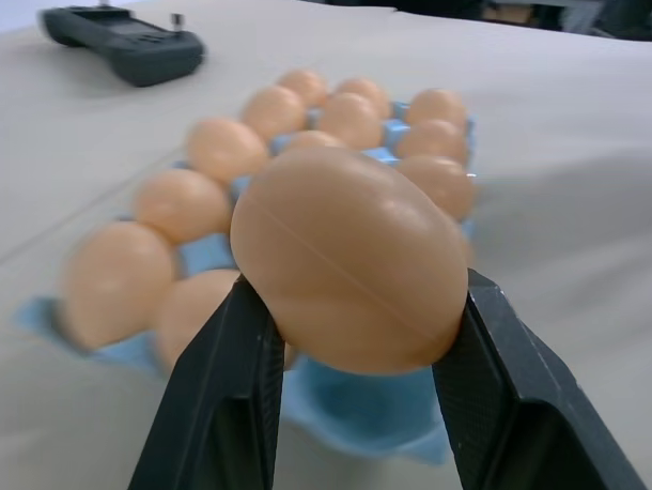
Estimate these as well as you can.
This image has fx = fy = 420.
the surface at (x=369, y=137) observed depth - 24.2 centimeters
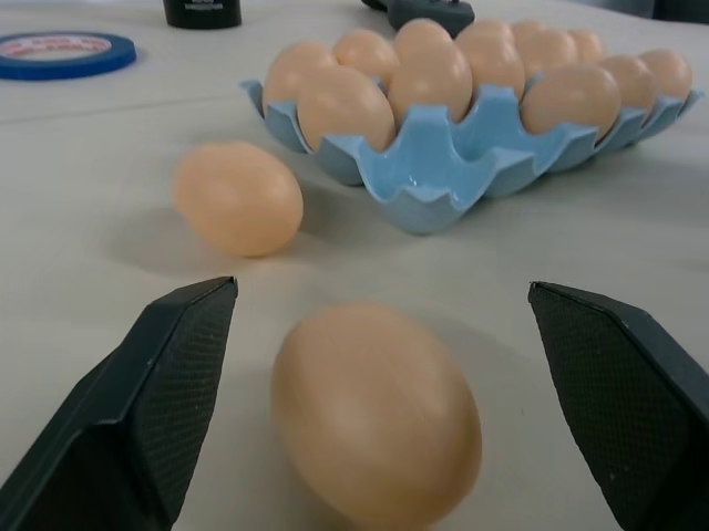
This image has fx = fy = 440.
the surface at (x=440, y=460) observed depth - 8.2 centimeters
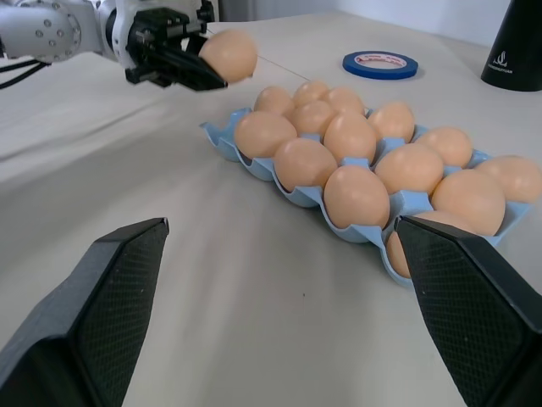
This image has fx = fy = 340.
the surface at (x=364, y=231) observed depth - 20.4 centimeters
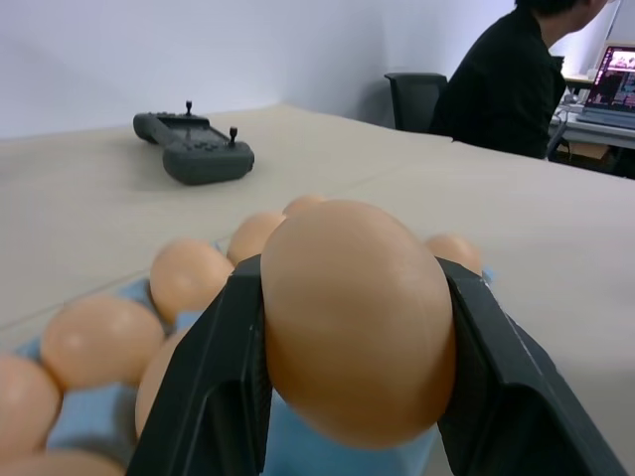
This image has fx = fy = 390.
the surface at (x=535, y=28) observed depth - 97.5 centimeters
